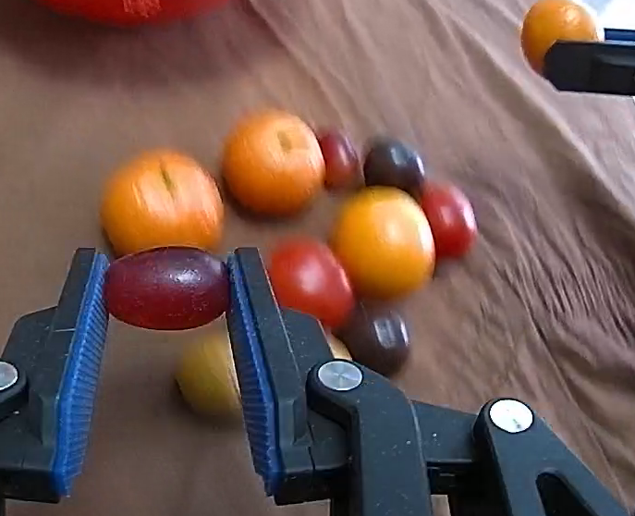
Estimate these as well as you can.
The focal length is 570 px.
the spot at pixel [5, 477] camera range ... 7 cm
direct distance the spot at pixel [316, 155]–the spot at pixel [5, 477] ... 17 cm
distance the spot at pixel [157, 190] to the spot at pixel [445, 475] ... 13 cm
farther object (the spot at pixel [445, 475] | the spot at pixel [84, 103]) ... the spot at pixel [84, 103]
